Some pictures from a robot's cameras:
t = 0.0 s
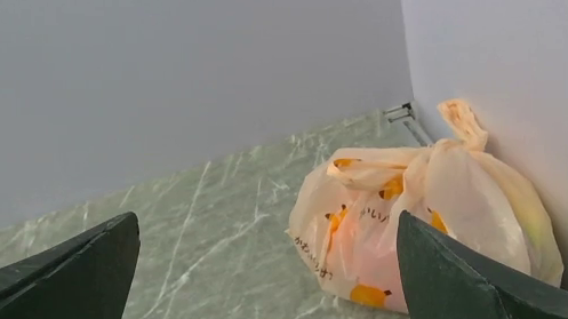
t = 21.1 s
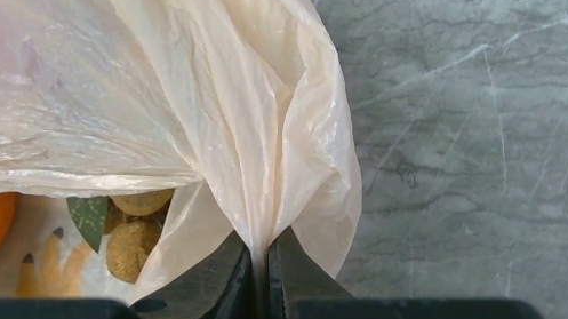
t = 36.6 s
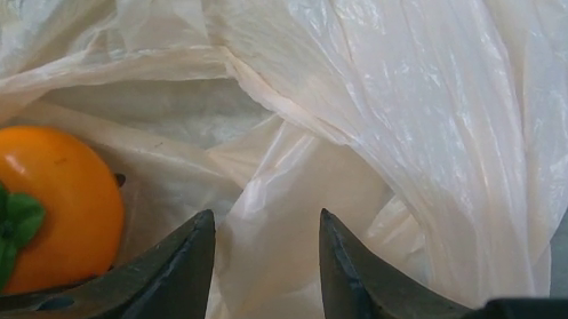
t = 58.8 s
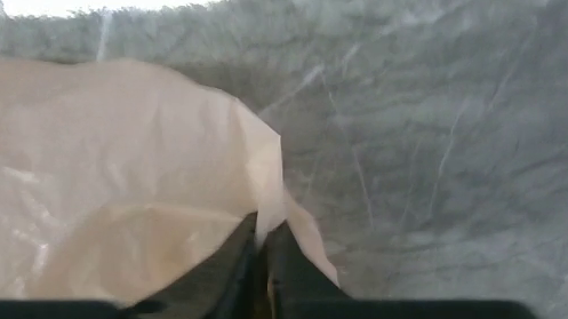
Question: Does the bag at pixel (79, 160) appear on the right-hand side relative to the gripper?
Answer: no

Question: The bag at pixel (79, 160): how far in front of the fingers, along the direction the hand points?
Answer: 1.6 inches

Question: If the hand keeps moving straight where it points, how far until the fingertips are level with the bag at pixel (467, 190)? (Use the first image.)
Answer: 7.0 inches

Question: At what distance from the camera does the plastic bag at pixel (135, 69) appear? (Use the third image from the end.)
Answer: 6.3 inches

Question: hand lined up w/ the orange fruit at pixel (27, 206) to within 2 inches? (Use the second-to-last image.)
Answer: no

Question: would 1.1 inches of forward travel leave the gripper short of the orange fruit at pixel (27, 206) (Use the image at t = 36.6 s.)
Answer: no

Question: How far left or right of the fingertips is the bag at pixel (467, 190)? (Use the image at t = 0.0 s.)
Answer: 7.1 inches to the right

